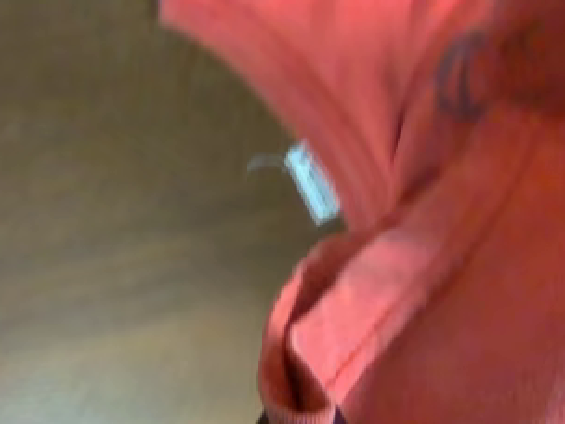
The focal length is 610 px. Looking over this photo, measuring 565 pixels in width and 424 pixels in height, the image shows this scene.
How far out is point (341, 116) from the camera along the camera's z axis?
24.8 cm

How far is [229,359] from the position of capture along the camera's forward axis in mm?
267

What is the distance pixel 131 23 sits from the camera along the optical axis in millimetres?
245

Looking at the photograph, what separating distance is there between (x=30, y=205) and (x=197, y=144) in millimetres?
75

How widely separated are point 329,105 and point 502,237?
0.086 meters

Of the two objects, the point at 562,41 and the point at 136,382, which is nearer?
the point at 562,41

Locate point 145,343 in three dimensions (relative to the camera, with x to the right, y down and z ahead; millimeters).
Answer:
(-60, 57, 266)

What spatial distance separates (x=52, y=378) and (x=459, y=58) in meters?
0.221

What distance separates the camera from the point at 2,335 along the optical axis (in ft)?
0.876

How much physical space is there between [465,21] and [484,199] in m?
0.072

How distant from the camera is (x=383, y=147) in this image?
24.8 centimetres

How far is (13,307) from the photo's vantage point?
26.5 centimetres

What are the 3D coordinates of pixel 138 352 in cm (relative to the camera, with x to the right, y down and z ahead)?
(-6.3, 6.2, 26.7)

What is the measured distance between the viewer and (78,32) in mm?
246

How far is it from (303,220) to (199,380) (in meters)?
0.086

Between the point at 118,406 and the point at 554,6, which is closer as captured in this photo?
the point at 554,6

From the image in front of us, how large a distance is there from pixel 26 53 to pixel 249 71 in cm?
9.0

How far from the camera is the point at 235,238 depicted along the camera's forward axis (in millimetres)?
258

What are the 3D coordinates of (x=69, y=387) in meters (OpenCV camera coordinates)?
(-0.094, 0.078, 0.270)

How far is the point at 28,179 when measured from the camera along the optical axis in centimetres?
25.6
